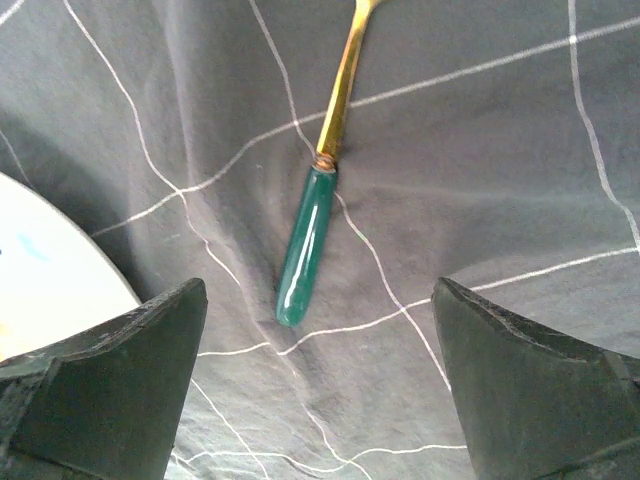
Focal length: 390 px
L/R of the plate at (61, 285) w.r.t. gripper = Left.
left/right shift for the green handle at (305, 242) = Left 0.6 cm.
fingertip advance needed to reach the green handle at (305, 242) = 2.3 cm.
